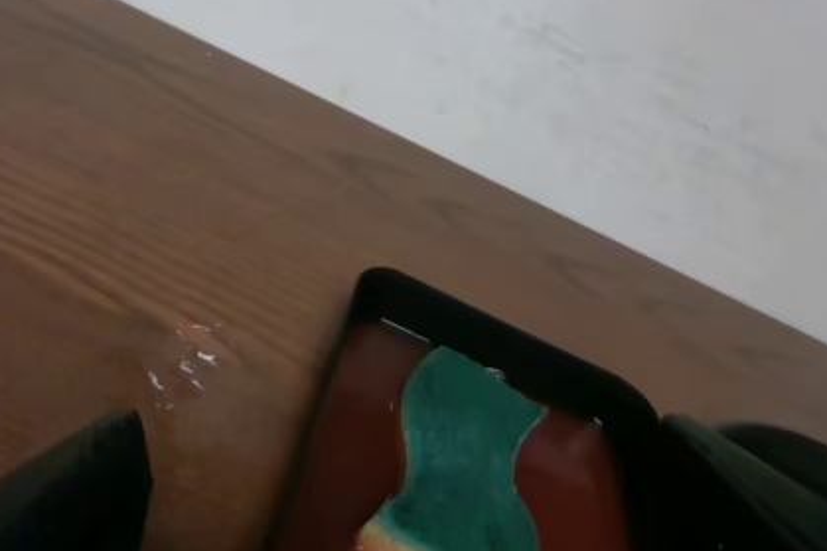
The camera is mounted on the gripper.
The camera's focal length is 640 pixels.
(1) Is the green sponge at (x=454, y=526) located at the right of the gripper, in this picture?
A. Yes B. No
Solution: A
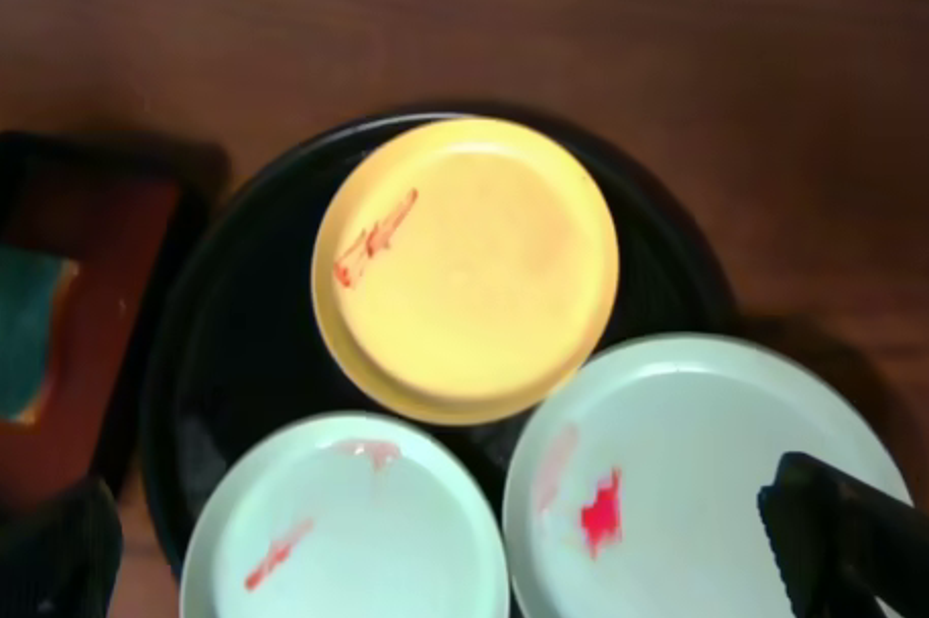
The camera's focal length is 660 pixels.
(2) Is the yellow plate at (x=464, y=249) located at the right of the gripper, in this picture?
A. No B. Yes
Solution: B
